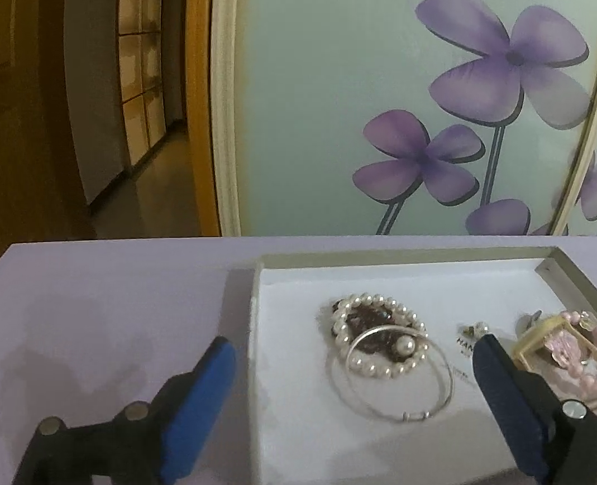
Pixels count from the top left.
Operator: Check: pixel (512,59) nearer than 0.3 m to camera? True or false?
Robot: false
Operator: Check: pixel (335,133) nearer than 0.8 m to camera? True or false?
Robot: true
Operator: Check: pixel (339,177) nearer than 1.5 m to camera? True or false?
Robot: true
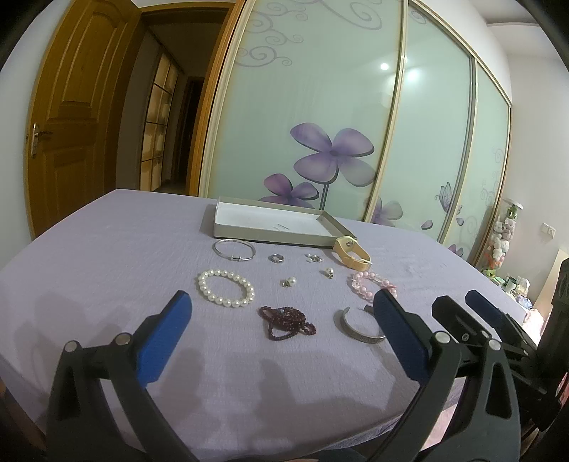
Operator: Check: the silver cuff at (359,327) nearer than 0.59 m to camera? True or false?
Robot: true
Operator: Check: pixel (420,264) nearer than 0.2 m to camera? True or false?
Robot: false
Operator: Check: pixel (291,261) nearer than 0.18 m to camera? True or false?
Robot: false
